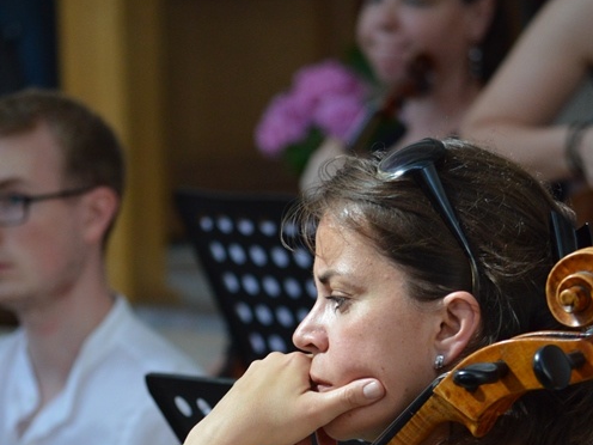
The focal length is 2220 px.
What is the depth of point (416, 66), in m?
3.027
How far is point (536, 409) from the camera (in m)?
1.775
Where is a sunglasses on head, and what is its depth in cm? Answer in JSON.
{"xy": [436, 193], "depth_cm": 175.5}
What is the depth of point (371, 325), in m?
1.763
